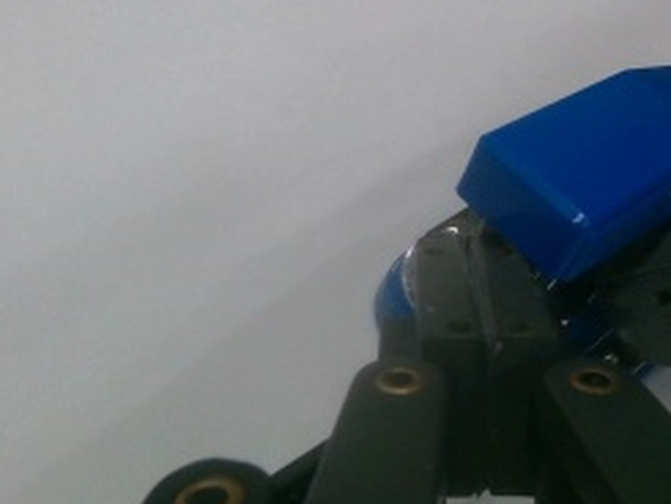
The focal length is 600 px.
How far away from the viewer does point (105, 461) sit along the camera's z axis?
0.402 feet

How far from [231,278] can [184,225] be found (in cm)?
2.1

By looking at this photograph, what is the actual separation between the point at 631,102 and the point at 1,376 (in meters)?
0.13

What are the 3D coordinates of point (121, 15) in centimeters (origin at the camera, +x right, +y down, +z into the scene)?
(-7.1, -8.0, 20.9)

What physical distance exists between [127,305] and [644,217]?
112 millimetres

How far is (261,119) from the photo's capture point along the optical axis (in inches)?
7.10

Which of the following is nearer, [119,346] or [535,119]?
[535,119]

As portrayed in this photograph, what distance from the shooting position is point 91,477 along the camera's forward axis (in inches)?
4.75

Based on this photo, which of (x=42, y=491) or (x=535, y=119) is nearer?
(x=535, y=119)

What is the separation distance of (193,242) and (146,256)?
0.037 feet

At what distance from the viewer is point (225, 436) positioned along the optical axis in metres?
0.12

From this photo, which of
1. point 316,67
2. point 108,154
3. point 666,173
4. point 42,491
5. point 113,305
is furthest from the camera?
point 316,67

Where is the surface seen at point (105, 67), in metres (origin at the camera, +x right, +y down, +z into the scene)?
(-0.070, -0.057, 0.193)

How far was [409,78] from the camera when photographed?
19.3 cm

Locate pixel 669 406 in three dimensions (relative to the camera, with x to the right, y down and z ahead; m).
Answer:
(0.076, 0.035, 0.126)

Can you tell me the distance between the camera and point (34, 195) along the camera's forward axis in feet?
0.53

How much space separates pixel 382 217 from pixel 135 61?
0.10 metres

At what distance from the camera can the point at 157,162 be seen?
0.17m

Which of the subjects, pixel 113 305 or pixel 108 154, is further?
pixel 108 154

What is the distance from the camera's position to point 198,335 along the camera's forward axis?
0.14 m

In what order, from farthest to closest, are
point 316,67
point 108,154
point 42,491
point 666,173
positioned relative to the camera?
point 316,67 → point 108,154 → point 42,491 → point 666,173

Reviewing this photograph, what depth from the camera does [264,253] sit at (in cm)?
15.2

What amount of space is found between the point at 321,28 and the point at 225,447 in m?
0.14
